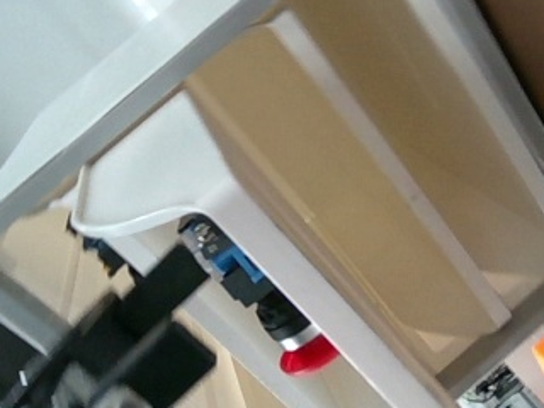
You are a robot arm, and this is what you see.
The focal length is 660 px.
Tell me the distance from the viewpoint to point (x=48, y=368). 344 mm
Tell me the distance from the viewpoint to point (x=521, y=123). 373 mm
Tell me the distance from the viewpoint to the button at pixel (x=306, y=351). 280 mm
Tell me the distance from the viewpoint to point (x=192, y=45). 320 mm
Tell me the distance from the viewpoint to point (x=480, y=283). 417 mm
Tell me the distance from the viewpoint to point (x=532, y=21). 312 mm
